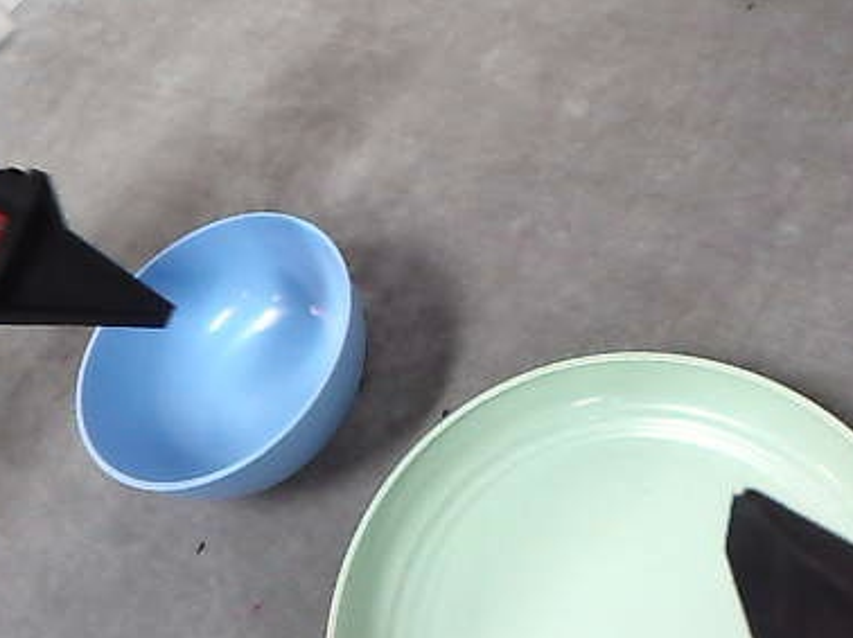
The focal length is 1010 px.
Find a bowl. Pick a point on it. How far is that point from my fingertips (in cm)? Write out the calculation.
Where the fingertips would meet: pixel (362, 525), depth ≈ 12.3 cm
Bowl: pixel (208, 406), depth ≈ 46.2 cm
Ahead = object depth - fingertip depth = 46.2 - 12.3 = 33.9 cm
Right of the fingertips ≈ -6.7 cm
Down from the fingertips ≈ 2.8 cm
Straight-line distance = sqrt(ahead^2 + right^2 + down^2) = sqrt(33.9^2 + (-6.7)^2 + 2.8^2) = 34.7 cm
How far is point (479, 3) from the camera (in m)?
0.556
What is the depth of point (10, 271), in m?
0.397
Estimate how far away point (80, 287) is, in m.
0.420
